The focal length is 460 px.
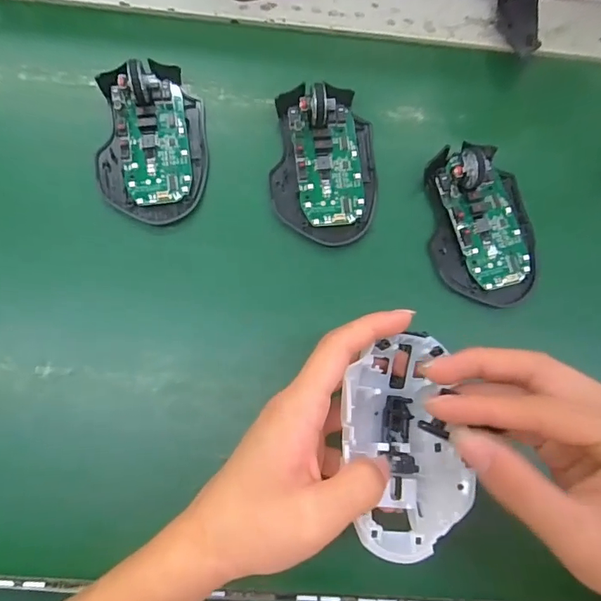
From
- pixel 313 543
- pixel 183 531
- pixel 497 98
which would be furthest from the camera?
pixel 497 98

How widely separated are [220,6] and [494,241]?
272 mm

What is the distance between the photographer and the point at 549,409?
200mm

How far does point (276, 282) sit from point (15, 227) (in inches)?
7.65

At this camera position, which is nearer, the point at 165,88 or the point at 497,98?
the point at 165,88

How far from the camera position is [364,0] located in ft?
1.226

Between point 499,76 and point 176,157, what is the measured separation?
0.273m

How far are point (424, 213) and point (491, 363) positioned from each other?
15.1 centimetres

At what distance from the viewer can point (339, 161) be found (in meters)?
0.330

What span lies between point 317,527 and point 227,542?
4.3cm

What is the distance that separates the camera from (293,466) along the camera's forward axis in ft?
0.647

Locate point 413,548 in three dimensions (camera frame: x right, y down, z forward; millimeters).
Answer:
(56, 123, 215)

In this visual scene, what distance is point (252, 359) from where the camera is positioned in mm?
308

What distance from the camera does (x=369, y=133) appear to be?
342 millimetres

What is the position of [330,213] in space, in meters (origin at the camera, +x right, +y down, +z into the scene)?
(0.021, -0.059, 0.320)

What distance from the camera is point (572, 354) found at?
0.730 meters

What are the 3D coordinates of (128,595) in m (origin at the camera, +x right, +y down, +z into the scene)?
(-0.076, 0.131, 0.194)

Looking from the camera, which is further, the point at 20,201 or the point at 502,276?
the point at 20,201

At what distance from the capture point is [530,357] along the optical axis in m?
0.216

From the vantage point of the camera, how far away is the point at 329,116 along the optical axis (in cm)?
33.4

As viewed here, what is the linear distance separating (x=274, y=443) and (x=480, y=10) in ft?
1.225

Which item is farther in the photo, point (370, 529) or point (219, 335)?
point (219, 335)

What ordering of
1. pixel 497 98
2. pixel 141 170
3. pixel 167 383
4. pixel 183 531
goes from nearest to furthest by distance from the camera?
1. pixel 183 531
2. pixel 167 383
3. pixel 141 170
4. pixel 497 98
